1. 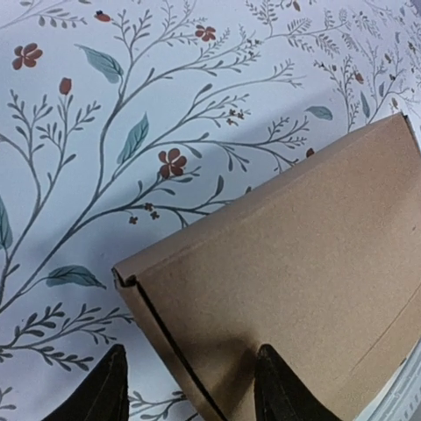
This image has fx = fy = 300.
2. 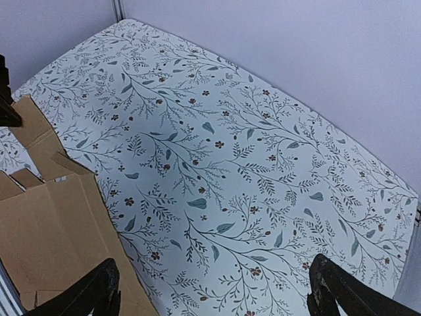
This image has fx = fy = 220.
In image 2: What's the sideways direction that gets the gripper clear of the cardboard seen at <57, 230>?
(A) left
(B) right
(B)
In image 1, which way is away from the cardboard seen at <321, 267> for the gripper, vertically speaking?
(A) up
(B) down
(B)
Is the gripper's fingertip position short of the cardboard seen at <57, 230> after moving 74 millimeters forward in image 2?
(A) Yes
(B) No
(A)
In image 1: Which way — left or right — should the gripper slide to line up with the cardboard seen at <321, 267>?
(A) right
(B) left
(A)
